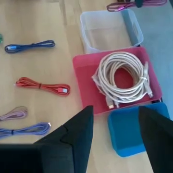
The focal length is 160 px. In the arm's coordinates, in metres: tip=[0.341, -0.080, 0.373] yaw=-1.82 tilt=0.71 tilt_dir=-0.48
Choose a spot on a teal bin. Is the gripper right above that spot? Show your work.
Teal bin: at (135, 130)
Where the gripper would land: (81, 132)
Gap right in the image ≈ 0.171 m
Gap up in the image ≈ 0.008 m
Image right, in the arm's axes = (cos(yaw), sin(yaw)) = (cos(-1.82), sin(-1.82)) = (-0.247, -0.969)
Image up, in the arm's axes = (-sin(yaw), cos(yaw)) = (0.969, -0.247)
Move = gap right · image right + gap up · image up = 0.171 · (-0.247, -0.969) + 0.008 · (0.969, -0.247) = (-0.034, -0.168) m
Goal = tip + move = (0.341, -0.080) + (-0.034, -0.168) = (0.307, -0.248) m
Distance to move = √((-0.034)² + (-0.168)²) = 0.171 m
Lined up (within 0.02 m)? 0.171 ≥ 0.02, so no
